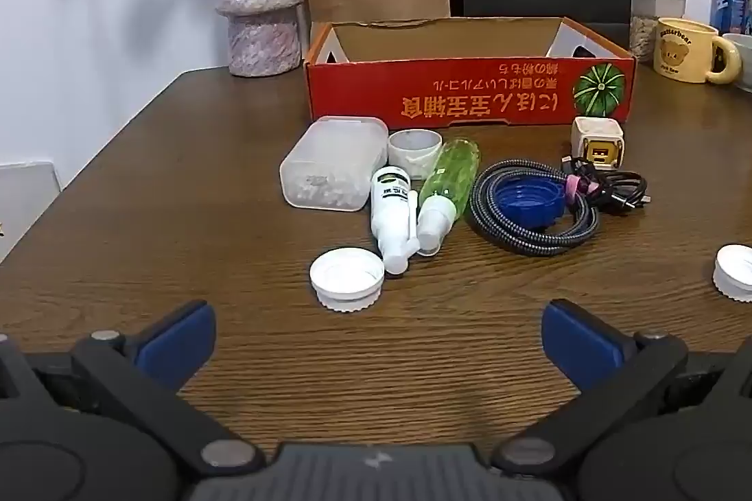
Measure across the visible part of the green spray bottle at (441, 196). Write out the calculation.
Physical size ≈ 3.1 cm
Opposite edges: (421, 190), (466, 204)
Size in pixels = √((466 − 421)² + (204 − 190)²) = 47 px
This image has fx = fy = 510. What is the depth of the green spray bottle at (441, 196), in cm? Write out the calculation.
Depth = focal length × physical size ÷ size in pixels = 510 × 3.1 ÷ 47 = 33.6 cm
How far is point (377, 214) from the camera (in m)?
0.319
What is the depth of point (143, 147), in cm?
50.1
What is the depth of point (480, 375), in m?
0.227
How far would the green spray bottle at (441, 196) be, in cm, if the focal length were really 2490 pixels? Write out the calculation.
Depth = focal length × physical size ÷ size in pixels = 2490 × 3.1 ÷ 47 = 164.2 cm
